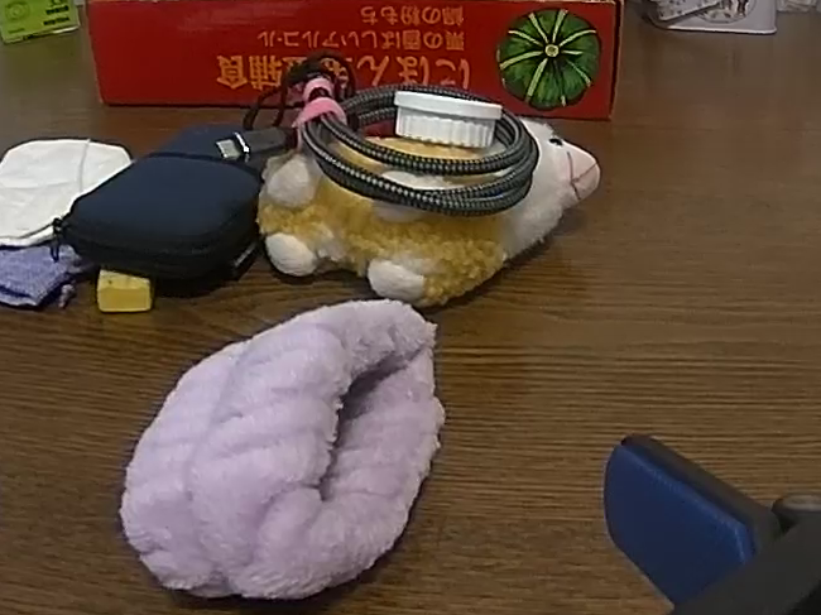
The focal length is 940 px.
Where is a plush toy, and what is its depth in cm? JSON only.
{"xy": [423, 258], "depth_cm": 33.1}
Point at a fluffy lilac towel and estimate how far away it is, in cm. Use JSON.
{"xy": [275, 475], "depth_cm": 20.6}
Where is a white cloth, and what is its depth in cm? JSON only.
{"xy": [37, 178], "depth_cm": 45.6}
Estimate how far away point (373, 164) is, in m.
0.331
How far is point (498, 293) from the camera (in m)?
0.358
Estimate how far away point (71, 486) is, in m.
0.273
